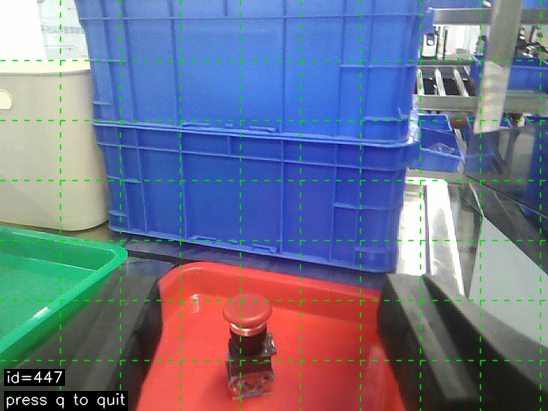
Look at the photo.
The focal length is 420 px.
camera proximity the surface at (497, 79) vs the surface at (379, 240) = The surface at (379, 240)
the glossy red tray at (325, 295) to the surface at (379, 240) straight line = 112mm
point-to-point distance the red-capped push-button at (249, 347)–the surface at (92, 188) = 403mm
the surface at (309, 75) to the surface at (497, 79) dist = 398mm
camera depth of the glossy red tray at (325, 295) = 429mm
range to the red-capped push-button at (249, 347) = 322mm
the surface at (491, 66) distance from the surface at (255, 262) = 494mm
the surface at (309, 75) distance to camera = 464mm
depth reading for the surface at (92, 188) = 618mm
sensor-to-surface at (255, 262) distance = 544mm
